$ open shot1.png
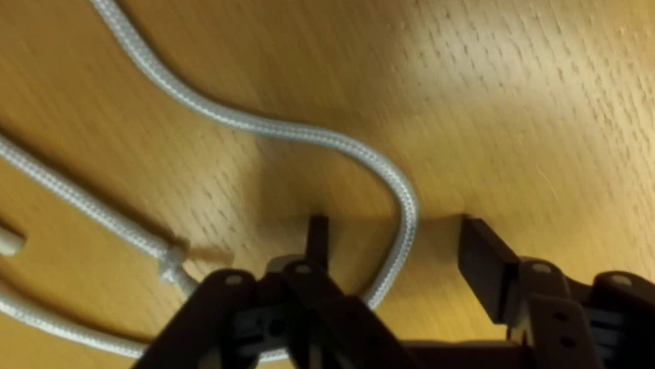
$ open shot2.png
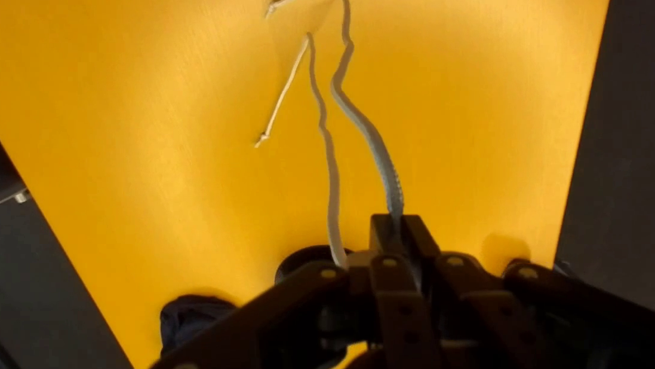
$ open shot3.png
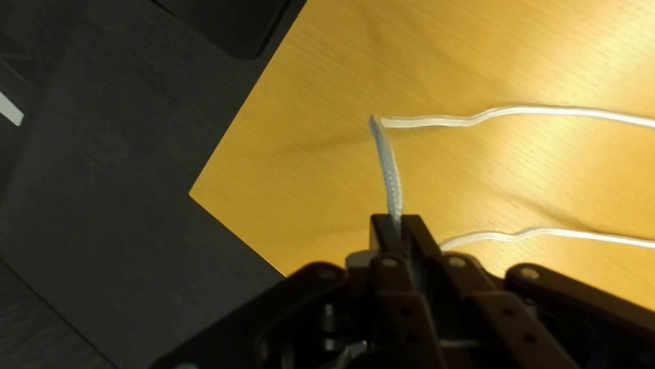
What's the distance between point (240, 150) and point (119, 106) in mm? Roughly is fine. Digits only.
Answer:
1235
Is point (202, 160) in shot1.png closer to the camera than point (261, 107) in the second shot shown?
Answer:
Yes
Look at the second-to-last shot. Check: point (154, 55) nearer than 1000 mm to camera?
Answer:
Yes
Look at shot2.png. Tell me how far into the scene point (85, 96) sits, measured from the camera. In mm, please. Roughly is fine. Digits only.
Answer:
654
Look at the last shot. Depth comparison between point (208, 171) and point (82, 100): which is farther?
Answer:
point (82, 100)
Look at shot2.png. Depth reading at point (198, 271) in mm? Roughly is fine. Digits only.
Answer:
839
